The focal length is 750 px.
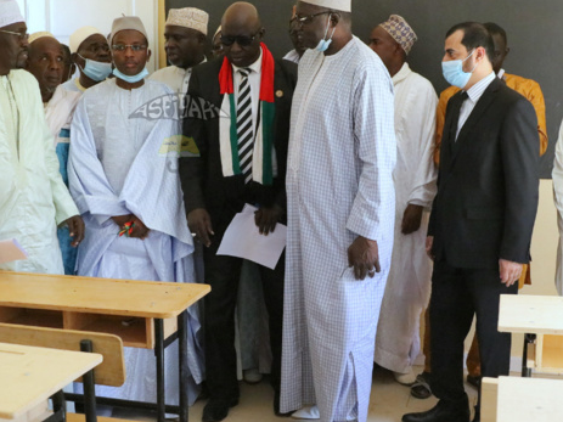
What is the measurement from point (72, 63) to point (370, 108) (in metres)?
2.05

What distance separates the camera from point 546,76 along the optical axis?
4102mm

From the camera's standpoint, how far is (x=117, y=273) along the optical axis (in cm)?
349

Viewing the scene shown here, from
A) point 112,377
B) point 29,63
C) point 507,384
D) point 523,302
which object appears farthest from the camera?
point 29,63

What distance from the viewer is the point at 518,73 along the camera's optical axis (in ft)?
13.6

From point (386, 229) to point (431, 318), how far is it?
1.93 ft

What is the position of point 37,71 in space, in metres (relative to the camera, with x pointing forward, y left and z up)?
(3.88, 1.26, 0.72)

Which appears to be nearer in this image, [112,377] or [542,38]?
[112,377]

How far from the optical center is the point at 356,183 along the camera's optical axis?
3.02m

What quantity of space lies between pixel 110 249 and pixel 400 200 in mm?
1481

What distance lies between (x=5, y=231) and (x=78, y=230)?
362 mm

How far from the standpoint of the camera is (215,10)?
14.7ft

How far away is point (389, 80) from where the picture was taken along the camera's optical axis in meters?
3.02

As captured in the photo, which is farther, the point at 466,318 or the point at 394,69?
the point at 394,69

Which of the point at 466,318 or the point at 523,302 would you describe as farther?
the point at 466,318

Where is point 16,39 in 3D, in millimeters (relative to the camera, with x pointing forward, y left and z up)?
(3141, 1107, 716)

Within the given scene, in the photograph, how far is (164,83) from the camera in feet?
11.9

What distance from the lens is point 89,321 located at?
268cm

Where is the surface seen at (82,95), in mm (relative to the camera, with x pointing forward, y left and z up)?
(3765, 998, 578)

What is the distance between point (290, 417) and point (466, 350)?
55.0 inches

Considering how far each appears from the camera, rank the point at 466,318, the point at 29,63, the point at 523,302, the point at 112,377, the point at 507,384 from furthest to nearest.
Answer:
1. the point at 29,63
2. the point at 466,318
3. the point at 523,302
4. the point at 112,377
5. the point at 507,384

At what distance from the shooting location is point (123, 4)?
453cm

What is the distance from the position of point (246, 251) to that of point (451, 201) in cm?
93
